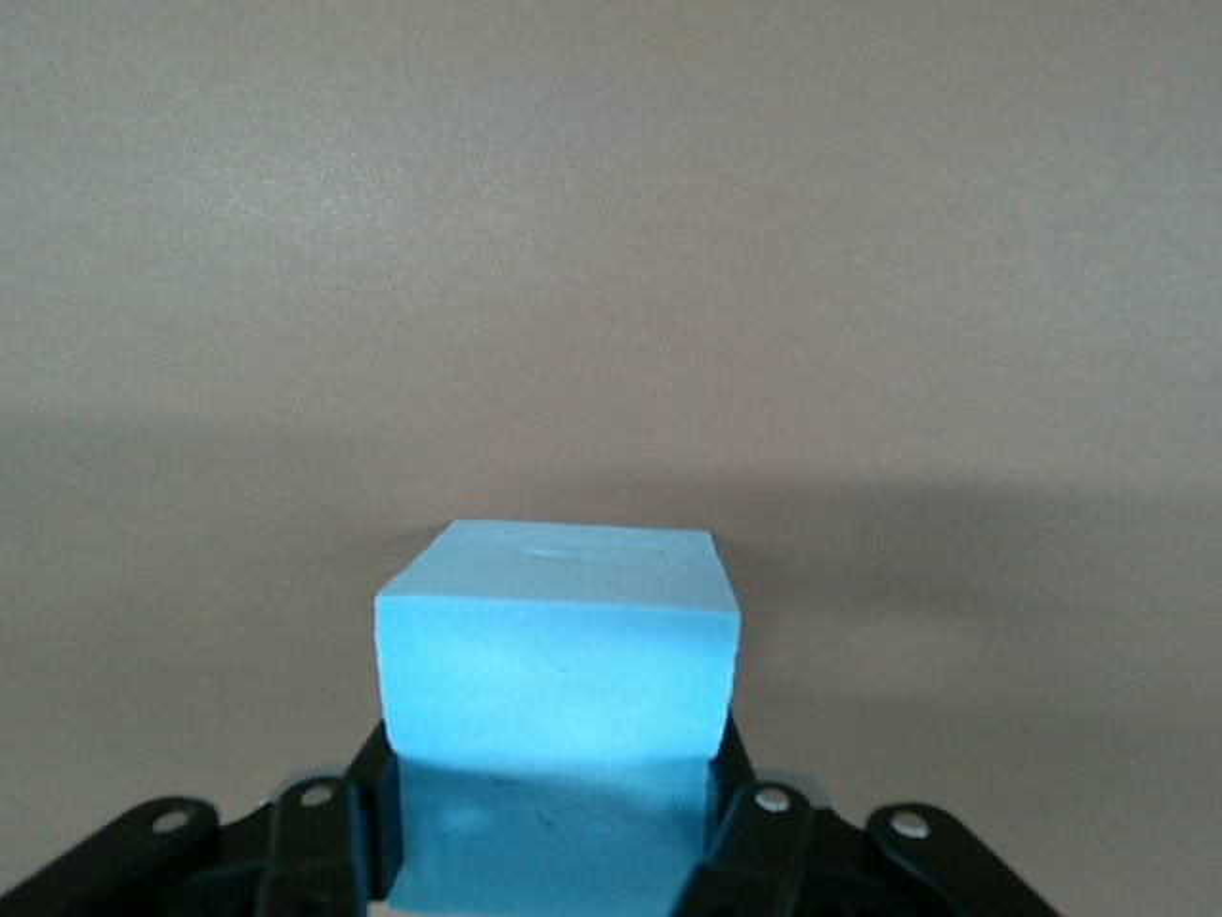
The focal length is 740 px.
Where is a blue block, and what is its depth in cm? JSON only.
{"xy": [558, 658], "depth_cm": 12.2}
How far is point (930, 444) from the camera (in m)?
0.175
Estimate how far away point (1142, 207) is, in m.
0.167
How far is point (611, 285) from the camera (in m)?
0.172
